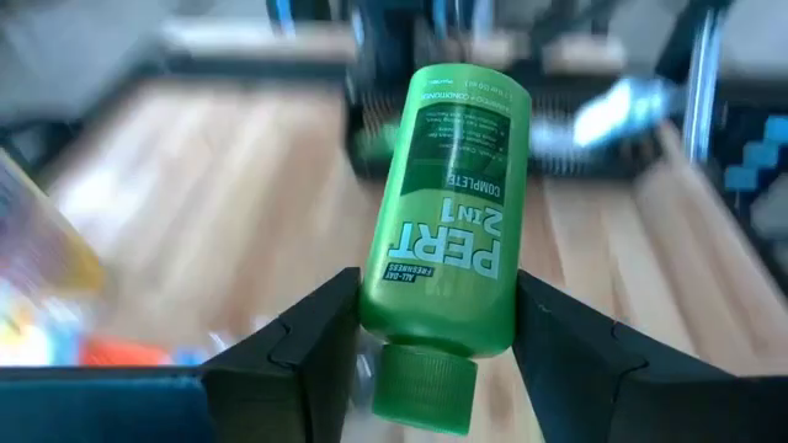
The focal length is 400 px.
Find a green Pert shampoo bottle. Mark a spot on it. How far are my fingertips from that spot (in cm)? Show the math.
Where the fingertips would meet: at (433, 294), depth ~ 11.0 cm
Green Pert shampoo bottle: at (436, 308), depth ~ 9.0 cm
Forward = object depth - fingertip depth = 9.0 - 11.0 = -2.0 cm
Right of the fingertips ~ -0.1 cm
Down from the fingertips ~ 0.0 cm
Straight-line distance = sqrt(forward**2 + right**2 + down**2) = sqrt((-2.0)**2 + (-0.1)**2 + 0.0**2) = 2.0 cm
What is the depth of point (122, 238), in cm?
37.9
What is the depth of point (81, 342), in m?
0.245
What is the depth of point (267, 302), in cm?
33.5
